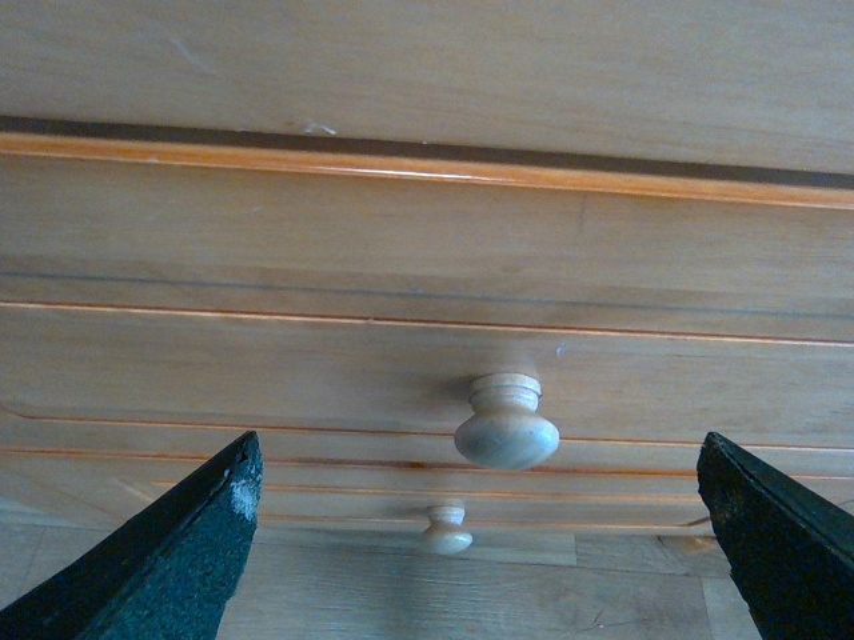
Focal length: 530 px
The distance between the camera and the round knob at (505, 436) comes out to 11.8 cm.
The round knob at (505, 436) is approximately 1.9 cm in width.
